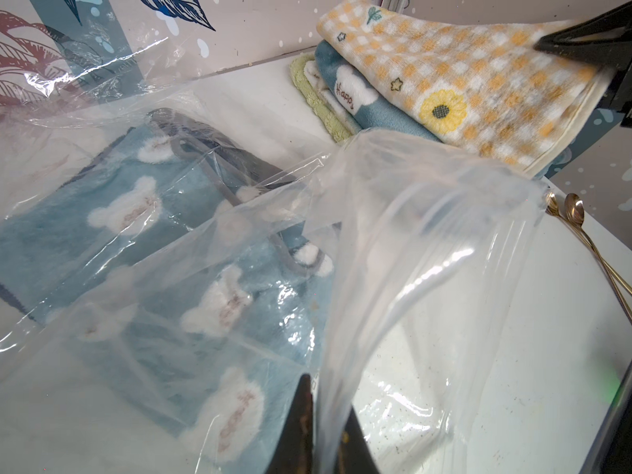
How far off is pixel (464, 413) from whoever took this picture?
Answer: I'd estimate 279 millimetres.
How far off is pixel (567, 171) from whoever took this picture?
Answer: I'd estimate 527 millimetres.
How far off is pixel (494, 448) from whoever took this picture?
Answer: I'd estimate 275 millimetres.
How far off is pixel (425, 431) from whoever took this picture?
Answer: I'd estimate 259 millimetres.
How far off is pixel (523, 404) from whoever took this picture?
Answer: I'd estimate 300 millimetres.
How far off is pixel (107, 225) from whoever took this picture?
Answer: I'd estimate 238 millimetres.
